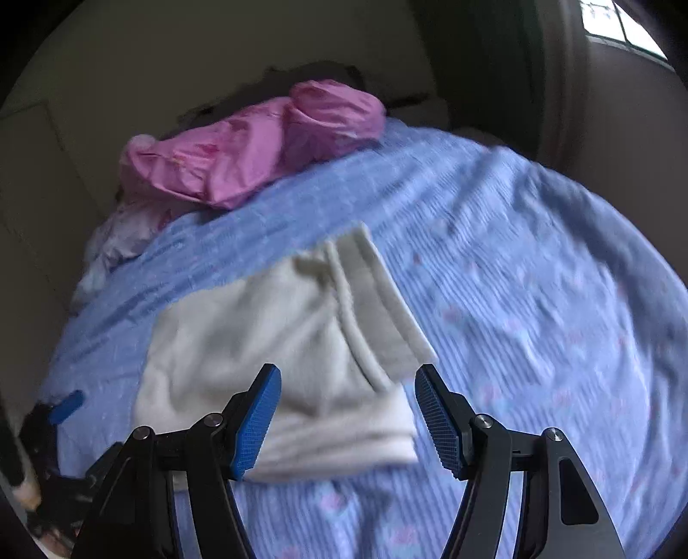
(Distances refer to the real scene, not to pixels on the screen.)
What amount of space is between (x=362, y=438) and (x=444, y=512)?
86mm

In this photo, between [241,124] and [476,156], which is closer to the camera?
[476,156]

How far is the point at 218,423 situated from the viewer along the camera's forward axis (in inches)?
2.70

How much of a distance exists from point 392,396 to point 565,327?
0.580ft

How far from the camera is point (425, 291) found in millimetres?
263

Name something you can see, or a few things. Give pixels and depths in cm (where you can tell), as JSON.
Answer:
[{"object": "crumpled pink blanket", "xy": [257, 150], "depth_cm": 52.4}, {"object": "ribbed waistband", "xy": [374, 301]}, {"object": "pants", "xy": [275, 344], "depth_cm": 20.4}]

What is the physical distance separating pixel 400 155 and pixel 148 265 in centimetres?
59.0

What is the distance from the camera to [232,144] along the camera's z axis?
1.699ft

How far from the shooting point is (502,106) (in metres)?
0.96

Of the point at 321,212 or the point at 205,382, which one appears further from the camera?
the point at 321,212

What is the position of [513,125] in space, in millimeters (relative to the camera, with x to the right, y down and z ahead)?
(873, -898, 976)

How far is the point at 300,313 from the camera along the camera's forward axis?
21.9 cm

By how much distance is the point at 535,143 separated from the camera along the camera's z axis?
899 millimetres

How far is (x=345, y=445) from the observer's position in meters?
0.16

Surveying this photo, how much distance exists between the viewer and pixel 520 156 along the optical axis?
34.3cm

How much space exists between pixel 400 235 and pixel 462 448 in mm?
292

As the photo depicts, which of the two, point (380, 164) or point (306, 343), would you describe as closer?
point (306, 343)

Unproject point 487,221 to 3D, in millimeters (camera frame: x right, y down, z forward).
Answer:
(182, -96, 302)
